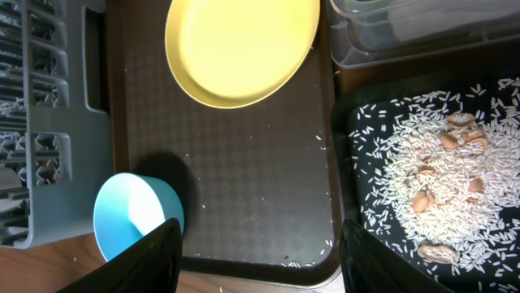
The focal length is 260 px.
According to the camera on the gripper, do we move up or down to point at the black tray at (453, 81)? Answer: Up
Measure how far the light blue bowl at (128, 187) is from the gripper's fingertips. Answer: Roughly 29.8 centimeters
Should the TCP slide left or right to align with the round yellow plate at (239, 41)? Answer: Left
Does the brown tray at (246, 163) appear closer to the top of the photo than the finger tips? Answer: Yes
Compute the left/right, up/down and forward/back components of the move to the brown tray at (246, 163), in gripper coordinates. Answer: 1.3 centimeters to the left, 6.9 centimeters down, 18.6 centimeters forward
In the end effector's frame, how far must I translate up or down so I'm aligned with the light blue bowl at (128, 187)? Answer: 12.0 centimeters down
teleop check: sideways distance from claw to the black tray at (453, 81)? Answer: 16.1 centimeters to the right
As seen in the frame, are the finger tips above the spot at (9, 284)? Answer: Yes
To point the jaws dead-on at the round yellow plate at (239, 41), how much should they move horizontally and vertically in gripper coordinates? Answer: 2.2 centimeters to the left, 5.5 centimeters up
